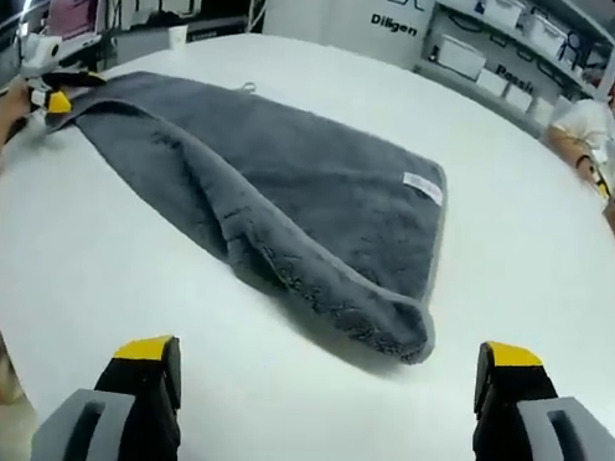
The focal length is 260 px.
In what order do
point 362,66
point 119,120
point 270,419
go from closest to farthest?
point 270,419
point 119,120
point 362,66

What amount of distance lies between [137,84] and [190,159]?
0.38 m

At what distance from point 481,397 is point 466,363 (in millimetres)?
106

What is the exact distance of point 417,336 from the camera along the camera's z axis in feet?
0.44

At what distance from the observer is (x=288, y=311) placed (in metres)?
0.17

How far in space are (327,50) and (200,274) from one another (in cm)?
90.8

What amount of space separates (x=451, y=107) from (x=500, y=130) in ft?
0.55

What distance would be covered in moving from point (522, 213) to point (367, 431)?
364mm

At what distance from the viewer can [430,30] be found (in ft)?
5.43

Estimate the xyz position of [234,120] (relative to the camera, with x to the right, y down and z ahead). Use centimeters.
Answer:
(-9.6, -14.2, 31.3)

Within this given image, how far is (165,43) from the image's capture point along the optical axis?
154.1 cm

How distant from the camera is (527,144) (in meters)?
0.56

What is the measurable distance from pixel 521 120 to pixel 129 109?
2672mm

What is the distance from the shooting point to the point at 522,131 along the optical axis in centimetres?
65.2

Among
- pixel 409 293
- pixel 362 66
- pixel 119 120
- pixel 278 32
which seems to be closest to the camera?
pixel 409 293

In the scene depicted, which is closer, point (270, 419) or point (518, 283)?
point (270, 419)

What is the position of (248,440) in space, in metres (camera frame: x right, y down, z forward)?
(-0.035, 0.118, 0.110)

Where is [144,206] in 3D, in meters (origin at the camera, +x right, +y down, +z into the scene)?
(-0.150, -0.021, 0.207)

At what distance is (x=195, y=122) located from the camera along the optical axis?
0.30 metres

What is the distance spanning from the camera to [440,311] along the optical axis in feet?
0.59

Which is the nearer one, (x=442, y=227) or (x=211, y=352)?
(x=211, y=352)

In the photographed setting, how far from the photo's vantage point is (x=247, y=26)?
209.0cm

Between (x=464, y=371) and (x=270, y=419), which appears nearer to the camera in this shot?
(x=270, y=419)
